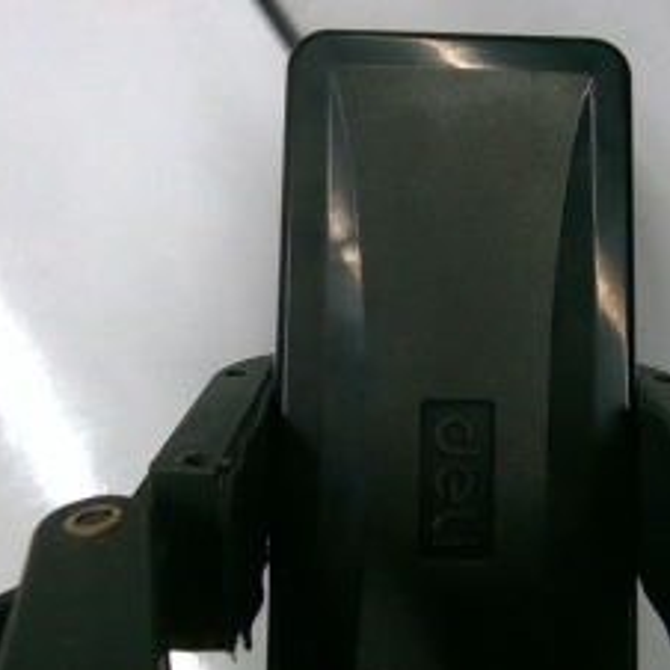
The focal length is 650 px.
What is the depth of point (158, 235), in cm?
11.9
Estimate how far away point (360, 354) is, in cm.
7.7
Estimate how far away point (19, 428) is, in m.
0.11
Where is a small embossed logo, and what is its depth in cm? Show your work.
Pixel: (458, 422)
Edge pixels: (455, 401), (455, 555)
Apparent size = 555 - 401 = 154 px
Actual size ≈ 1.8 cm
Depth = focal length * actual size / apparent size = 650 * 1.8 / 154 = 7.6 cm
